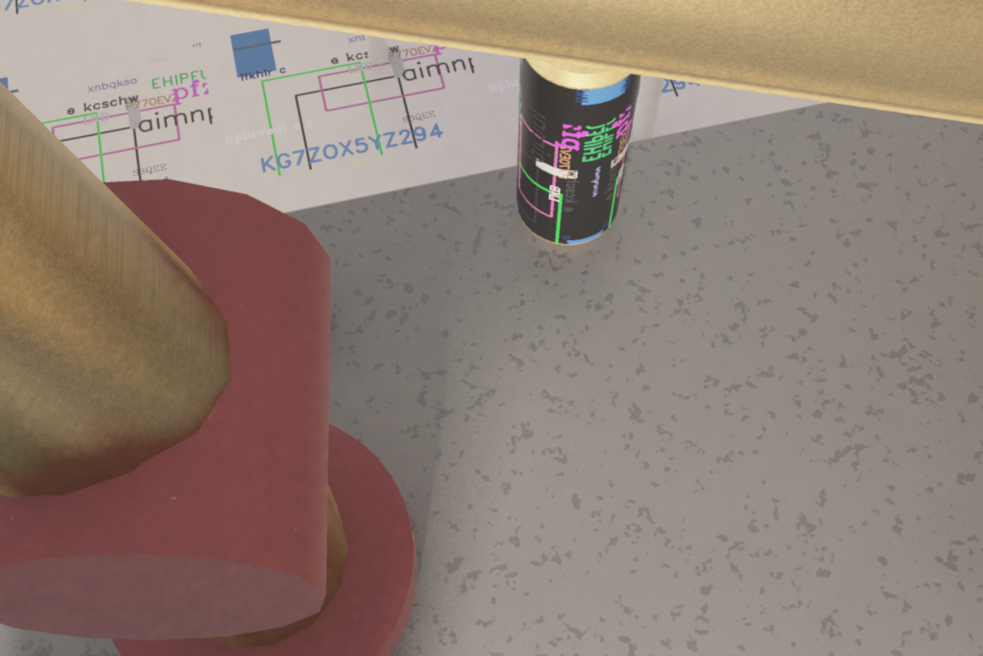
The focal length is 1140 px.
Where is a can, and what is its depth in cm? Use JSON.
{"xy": [572, 148], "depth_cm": 50.6}
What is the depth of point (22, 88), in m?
1.551
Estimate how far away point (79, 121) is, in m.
1.525
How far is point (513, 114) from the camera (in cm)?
152.7
